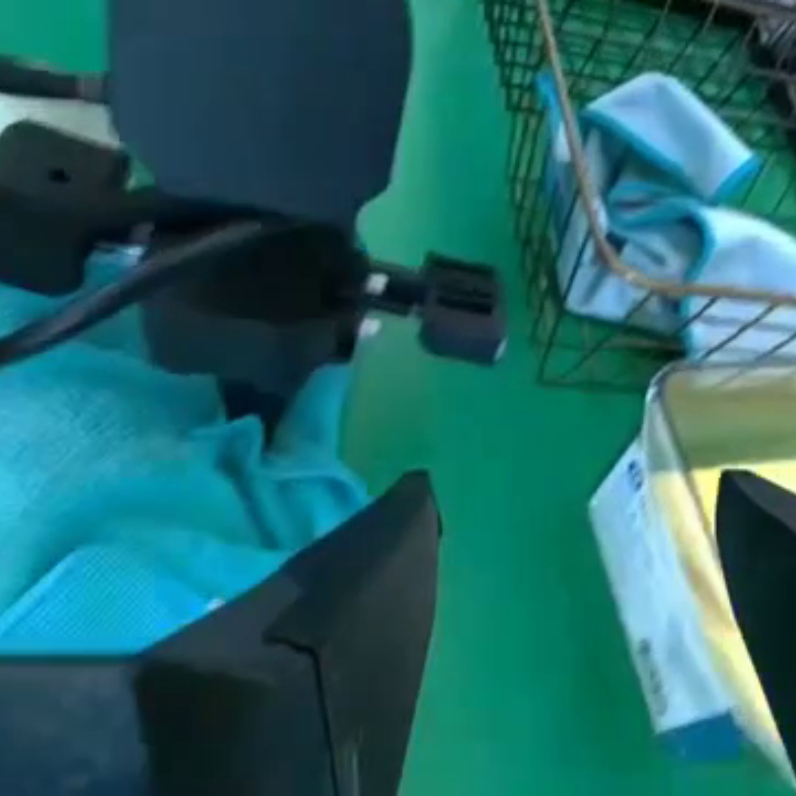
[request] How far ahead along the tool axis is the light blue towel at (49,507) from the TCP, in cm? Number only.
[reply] 11.7
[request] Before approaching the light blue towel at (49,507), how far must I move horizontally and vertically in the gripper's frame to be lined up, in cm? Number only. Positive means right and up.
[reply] -16.7, -6.4
